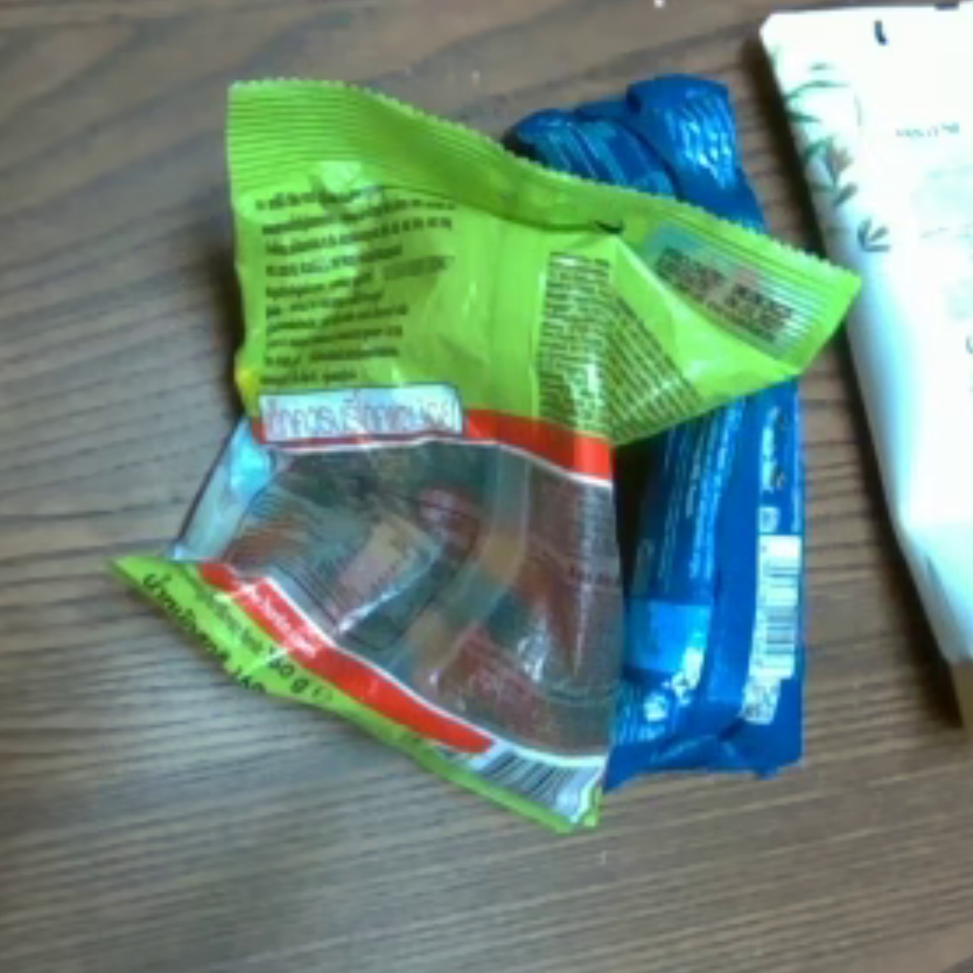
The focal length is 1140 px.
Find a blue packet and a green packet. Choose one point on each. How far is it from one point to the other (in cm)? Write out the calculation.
Blue packet: at (715, 474), depth: about 27.6 cm
Green packet: at (505, 313), depth: about 24.6 cm
Gap across the image: about 6.4 cm
Depth gap = 27.6 - 24.6 = 3.0 cm
Straight-line distance = sqrt(gap across the image^2 + depth gap^2) = sqrt(6.4^2 + 3.0^2) = 7.1 cm
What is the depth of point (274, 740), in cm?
29.5
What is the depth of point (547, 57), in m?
0.315
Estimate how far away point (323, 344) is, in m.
0.266
